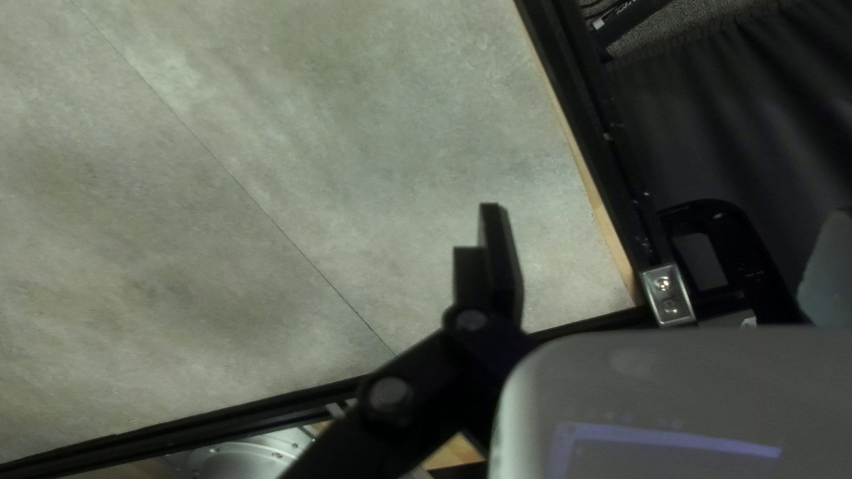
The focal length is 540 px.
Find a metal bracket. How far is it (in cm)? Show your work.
Pixel: (667, 294)
Endpoints: (649, 303), (686, 290)
Size in the image = √((686 - 649)² + (303 - 290)²) = 39 px
True size ≈ 2.0 cm
Distance from the camera = focal length × true size / size in the image = 540 × 2.0 / 39 = 27.7 cm
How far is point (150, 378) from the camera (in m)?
0.416
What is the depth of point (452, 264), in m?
0.307
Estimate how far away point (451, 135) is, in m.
0.254
